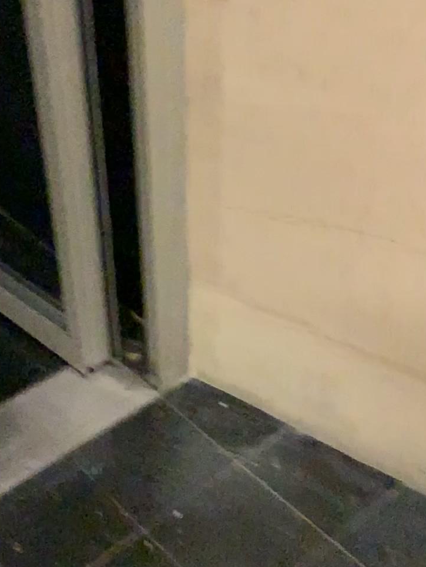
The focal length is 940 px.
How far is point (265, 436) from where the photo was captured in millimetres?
1557

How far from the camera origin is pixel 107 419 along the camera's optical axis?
159 centimetres

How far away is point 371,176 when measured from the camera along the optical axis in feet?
3.97

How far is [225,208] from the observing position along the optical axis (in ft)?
4.57

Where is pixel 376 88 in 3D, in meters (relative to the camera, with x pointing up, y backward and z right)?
(0.23, -1.14, 0.19)

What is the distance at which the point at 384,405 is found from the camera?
144 cm

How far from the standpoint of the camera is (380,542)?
1396 millimetres

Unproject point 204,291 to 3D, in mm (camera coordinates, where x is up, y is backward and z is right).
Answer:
(-13, -1504, -15)

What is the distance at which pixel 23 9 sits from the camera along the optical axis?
128 centimetres

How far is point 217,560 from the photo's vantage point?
1369mm

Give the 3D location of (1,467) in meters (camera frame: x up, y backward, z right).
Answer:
(-0.30, -1.51, -0.35)

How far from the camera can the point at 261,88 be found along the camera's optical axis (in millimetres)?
1239
